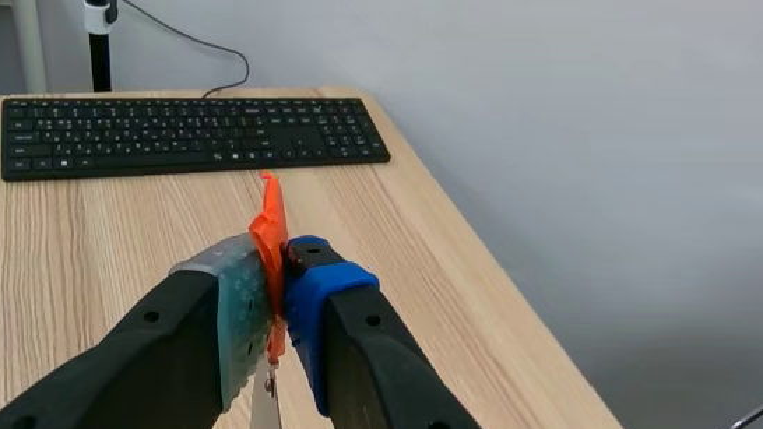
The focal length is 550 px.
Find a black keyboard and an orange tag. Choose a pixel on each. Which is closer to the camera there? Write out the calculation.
Black keyboard: at (53, 137), depth: about 54.5 cm
Orange tag: at (269, 231), depth: about 12.2 cm
Compare the depths: 12.2 < 54.5
Closer: orange tag
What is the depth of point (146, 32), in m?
0.826
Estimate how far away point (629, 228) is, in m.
0.763
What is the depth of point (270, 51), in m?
0.780
